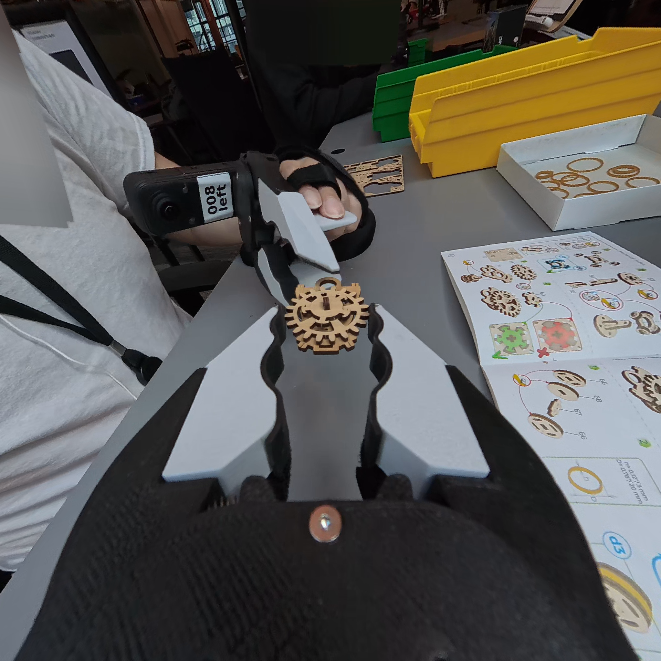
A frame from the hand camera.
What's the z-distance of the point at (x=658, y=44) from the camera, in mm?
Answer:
305 millimetres
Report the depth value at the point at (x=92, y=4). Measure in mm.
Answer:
3833 millimetres
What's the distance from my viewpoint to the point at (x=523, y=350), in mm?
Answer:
199 millimetres
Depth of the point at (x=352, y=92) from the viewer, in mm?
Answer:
849 millimetres
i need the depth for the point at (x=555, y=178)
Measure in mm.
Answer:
356 millimetres
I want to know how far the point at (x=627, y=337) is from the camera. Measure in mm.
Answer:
187 millimetres
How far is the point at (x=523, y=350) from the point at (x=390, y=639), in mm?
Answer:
209 millimetres
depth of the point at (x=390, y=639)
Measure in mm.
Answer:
38 millimetres
